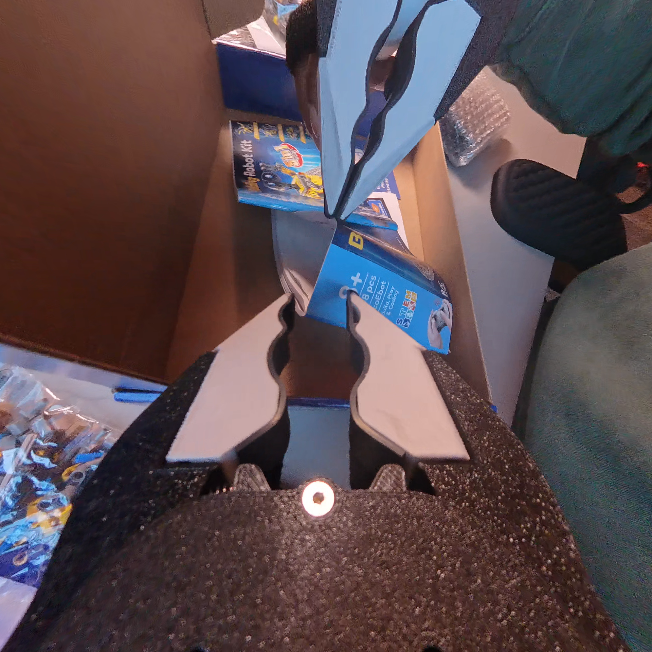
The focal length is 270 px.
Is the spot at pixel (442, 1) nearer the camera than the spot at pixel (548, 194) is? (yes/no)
Yes
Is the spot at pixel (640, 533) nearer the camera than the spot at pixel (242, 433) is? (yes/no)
No
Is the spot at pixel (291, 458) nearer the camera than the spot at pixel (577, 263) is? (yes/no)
Yes
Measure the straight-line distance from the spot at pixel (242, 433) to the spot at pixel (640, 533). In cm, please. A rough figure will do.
~24 cm
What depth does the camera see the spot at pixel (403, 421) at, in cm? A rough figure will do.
~7 cm
